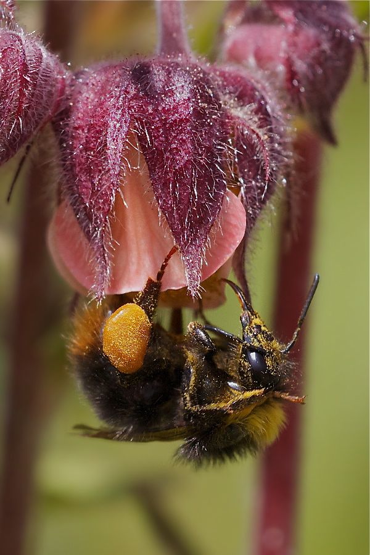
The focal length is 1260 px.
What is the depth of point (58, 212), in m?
0.07
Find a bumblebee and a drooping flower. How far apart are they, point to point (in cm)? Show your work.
Bumblebee: pixel (182, 376), depth ~ 7.1 cm
Drooping flower: pixel (172, 147), depth ~ 6.7 cm
Offset in the image plane ~ 1.3 cm
Depth offset = 7.1 - 6.7 = 0.4 cm
Distance = sqrt(offset in the image plane**2 + depth offset**2) = sqrt(1.3**2 + 0.4**2) = 1.4 cm
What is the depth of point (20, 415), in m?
0.09
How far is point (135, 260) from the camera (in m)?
0.07
